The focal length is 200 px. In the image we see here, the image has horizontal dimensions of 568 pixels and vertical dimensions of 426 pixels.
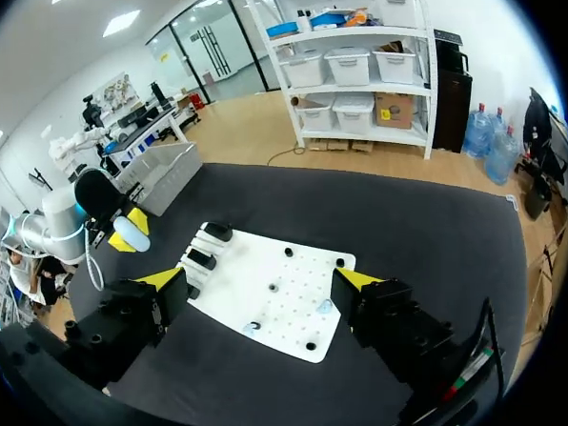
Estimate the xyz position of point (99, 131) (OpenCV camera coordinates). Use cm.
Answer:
(-165.0, -71.2, 112.8)

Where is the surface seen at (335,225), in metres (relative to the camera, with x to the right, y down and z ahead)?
(0.085, 0.021, 0.322)

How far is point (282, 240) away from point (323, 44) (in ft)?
5.890

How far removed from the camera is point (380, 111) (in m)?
1.318

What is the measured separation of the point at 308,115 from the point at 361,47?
78.4 cm

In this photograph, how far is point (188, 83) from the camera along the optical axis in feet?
11.648

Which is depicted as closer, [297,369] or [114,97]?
[297,369]

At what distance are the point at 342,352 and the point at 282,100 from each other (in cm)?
313.4

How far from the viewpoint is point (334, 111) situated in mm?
1354

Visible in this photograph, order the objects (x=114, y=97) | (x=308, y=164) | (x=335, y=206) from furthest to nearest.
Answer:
1. (x=114, y=97)
2. (x=308, y=164)
3. (x=335, y=206)

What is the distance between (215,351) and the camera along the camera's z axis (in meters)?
0.232

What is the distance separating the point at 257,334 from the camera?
23.6cm

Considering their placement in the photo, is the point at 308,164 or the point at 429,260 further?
the point at 308,164

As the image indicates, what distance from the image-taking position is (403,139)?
1290 millimetres

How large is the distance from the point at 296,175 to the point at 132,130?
2.127 meters

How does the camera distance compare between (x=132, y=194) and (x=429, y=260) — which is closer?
(x=429, y=260)

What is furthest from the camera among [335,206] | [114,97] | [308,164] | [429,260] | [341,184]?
[114,97]

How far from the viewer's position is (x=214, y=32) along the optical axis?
2414mm

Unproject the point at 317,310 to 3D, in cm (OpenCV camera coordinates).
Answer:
(4.2, 11.5, 21.7)

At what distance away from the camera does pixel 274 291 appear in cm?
26.8

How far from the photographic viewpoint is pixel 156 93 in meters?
2.527

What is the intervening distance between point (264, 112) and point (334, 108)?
1.537 m

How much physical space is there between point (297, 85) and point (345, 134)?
0.548 meters
